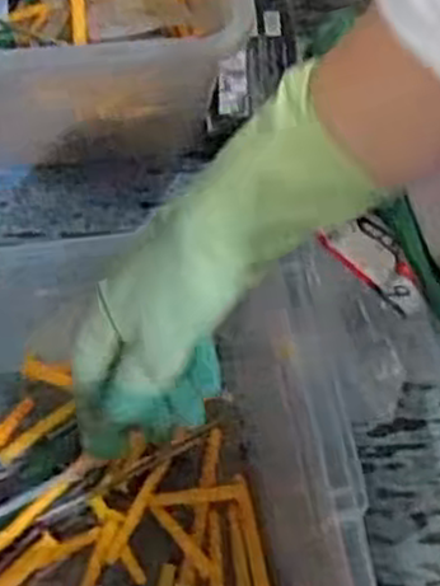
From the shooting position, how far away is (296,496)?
2.007 feet

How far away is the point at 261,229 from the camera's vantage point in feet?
1.28

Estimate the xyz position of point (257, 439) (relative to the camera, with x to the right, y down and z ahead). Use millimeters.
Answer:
(23, 89, 616)

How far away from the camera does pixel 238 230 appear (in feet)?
1.28

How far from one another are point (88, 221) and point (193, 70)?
14.9 centimetres

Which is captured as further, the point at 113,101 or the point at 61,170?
the point at 61,170

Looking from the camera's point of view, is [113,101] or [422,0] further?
[113,101]

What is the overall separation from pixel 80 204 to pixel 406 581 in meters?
0.33

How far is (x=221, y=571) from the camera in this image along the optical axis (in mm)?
596

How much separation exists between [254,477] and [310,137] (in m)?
0.30

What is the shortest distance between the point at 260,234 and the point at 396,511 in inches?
11.76

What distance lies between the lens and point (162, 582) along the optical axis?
23.26 inches

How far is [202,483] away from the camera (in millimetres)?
619

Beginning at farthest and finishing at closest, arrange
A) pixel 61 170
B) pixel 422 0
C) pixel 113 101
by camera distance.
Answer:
pixel 61 170 > pixel 113 101 > pixel 422 0

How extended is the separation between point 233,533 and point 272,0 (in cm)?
42.8

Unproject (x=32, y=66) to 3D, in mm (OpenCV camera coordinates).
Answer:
(-113, -136, 561)

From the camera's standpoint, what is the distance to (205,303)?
417 mm

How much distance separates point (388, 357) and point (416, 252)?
0.249ft

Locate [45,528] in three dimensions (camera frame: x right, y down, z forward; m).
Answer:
(-0.105, 0.139, 0.591)

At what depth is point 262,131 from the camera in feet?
1.23

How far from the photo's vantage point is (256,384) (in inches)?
24.01

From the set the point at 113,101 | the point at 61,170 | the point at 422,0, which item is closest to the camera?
the point at 422,0
